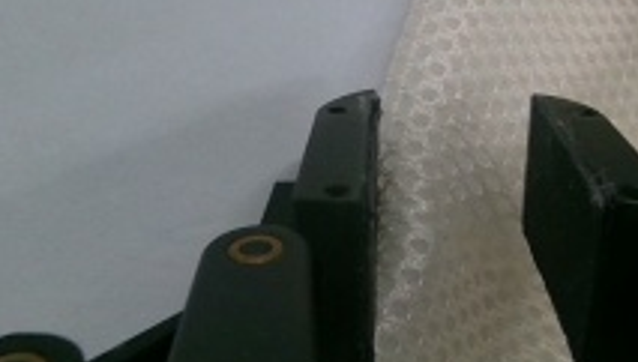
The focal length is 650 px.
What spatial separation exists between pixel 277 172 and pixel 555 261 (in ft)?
0.173

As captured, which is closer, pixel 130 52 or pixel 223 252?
pixel 223 252

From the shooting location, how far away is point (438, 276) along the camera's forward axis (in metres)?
0.103

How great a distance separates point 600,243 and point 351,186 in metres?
0.030

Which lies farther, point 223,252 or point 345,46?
point 345,46

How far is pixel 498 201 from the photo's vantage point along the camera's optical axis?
0.370 feet

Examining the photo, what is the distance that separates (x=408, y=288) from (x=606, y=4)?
8.4cm

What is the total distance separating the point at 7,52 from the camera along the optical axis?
11.6 centimetres

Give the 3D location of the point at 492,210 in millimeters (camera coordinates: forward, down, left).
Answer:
(112, 5, -31)

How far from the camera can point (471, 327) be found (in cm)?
10.5

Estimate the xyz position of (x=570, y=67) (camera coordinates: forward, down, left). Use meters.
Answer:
(0.130, -0.024, -0.053)

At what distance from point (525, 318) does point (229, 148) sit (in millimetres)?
60

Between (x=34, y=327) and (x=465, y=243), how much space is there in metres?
0.069

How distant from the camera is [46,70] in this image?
0.116 meters

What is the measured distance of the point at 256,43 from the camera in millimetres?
125

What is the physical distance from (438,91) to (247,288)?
0.187 ft

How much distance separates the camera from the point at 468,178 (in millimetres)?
109

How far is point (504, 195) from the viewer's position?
0.114 meters

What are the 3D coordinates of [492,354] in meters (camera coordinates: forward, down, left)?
(0.106, 0.028, -0.029)

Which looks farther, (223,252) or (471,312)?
(471,312)

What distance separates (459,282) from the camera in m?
0.105
